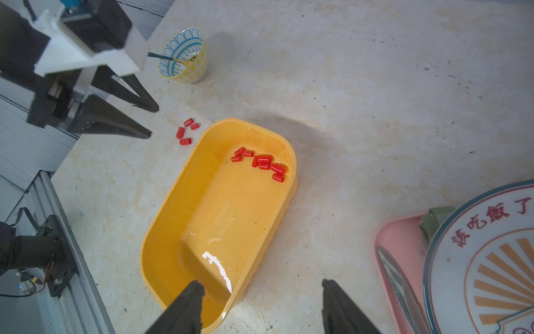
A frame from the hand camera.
Projected onto the approach axis, the distance from the fingertips to the pink tray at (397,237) comes to 0.101 m.
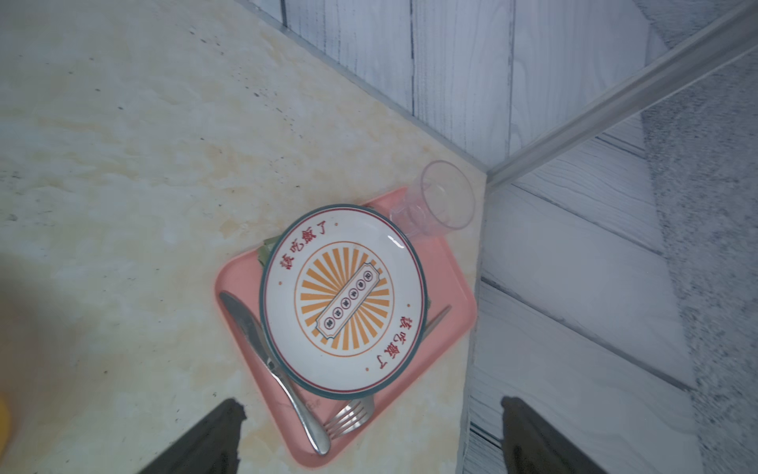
Projected onto the approach axis, the distance from the fingertips to the pink tray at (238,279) comes to 0.173 m.
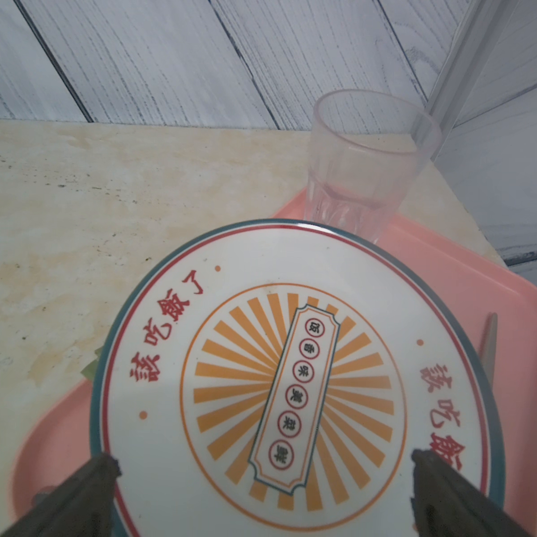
Projected onto the approach axis, the distance from the fingertips to the patterned plate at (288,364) comes to 0.073 m.
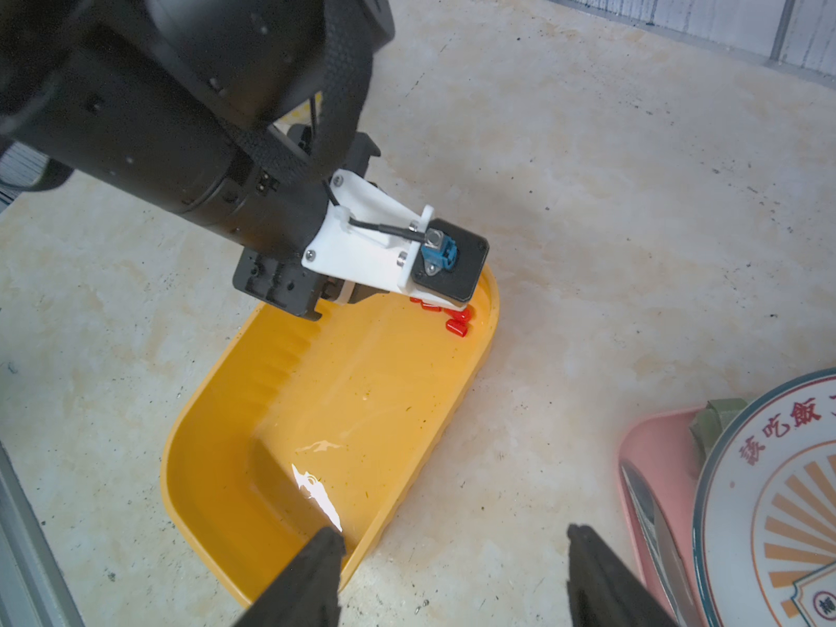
Projected onto the approach axis, the distance from the fingertips to the round printed plate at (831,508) comes to 0.076 m.
